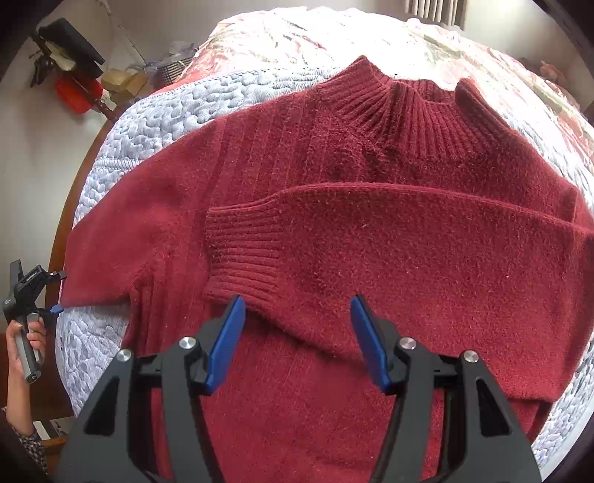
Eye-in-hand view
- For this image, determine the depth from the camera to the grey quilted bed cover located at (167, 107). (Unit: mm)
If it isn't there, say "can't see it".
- Roughly 289mm
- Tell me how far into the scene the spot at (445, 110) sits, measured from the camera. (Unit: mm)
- Roughly 140mm
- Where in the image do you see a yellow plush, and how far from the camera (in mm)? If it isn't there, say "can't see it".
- can't see it
